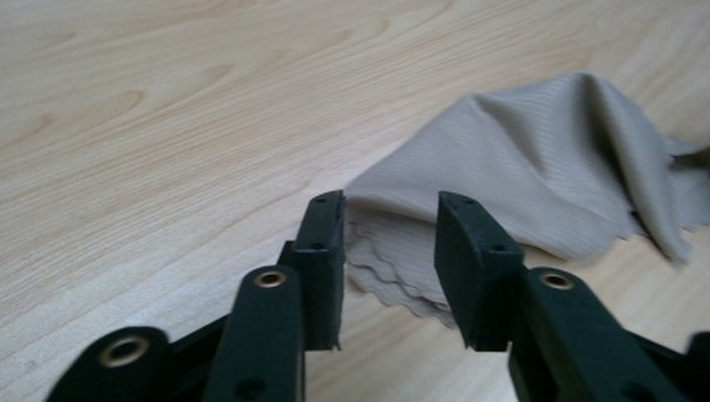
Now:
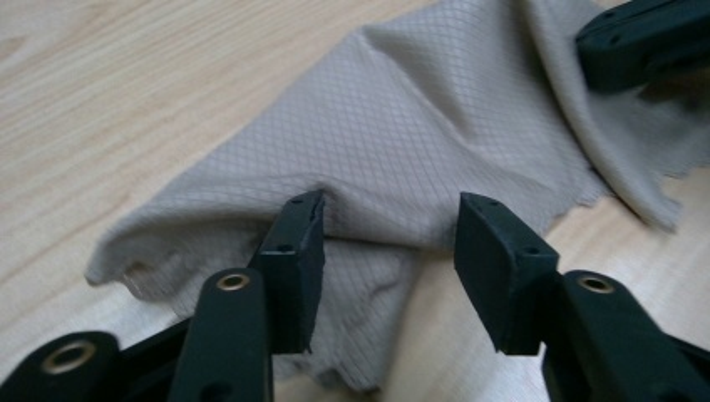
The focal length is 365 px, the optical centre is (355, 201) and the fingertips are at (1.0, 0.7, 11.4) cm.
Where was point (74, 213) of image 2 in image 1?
[274, 188]
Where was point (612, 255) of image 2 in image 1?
[641, 275]
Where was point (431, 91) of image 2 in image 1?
[521, 144]
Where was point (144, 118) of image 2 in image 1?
[316, 132]
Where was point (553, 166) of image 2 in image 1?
[605, 206]
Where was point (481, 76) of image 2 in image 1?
[558, 139]
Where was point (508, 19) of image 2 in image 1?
[581, 104]
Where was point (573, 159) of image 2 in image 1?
[621, 204]
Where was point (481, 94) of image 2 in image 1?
[557, 151]
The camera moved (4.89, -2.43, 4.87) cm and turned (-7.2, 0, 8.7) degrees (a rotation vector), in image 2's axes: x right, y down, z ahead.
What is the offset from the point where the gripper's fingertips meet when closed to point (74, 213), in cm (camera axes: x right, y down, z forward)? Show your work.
Same point in image 1: (274, 188)
Lens distortion: small
Without the rotation = (274, 188) rotated by (7.2, 0, -8.7) degrees = (269, 154)
Shift in x = 269 - 74 = 195 px
Pixels from centre = 269 - 355 = -86 px
Depth = (focal length * move right - pixels from centre * move ahead) / shift = (365 * 4.89 - (-86) * 4.87) / 195 = (1784.85 - (-418.82)) / 195 = 2203.67 / 195 = 11.3 cm
Right of the camera = (x - centre x) * depth / focal length = (74 - 355) * 11.3 / 365 = -8.7 cm
Down from the camera = (y - centre y) * depth / focal length = (213 - 201) * 11.3 / 365 = 0.4 cm
Offset = (right, down, depth) - fingertips = (-8.7, 0.4, 11.3) - (1.0, 0.7, 11.4) = (-9.7, -0.3, -0.1) cm
Between the fingers? no
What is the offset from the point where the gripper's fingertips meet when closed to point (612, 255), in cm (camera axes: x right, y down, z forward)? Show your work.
Same point in image 1: (641, 275)
Lens distortion: small
Without the rotation = (641, 275) rotated by (7.2, 0, -8.7) degrees = (643, 185)
Shift in y = 185 - 255 = -70 px
Pixels from centre = 185 - 201 = -16 px
Depth = (focal length * move down - pixels from centre * move ahead) / shift = (365 * (-2.43) - (-16) * 4.87) / (-70) = (-886.95 - (-77.92)) / (-70) = -809.03 / (-70) = 11.6 cm
Right of the camera = (x - centre x) * depth / focal length = (612 - 355) * 11.6 / 365 = 8.2 cm
Down from the camera = (y - centre y) * depth / focal length = (255 - 201) * 11.6 / 365 = 1.7 cm
Offset = (right, down, depth) - fingertips = (8.2, 1.7, 11.6) - (1.0, 0.7, 11.4) = (7.2, 1.0, 0.2) cm
Between the fingers? no
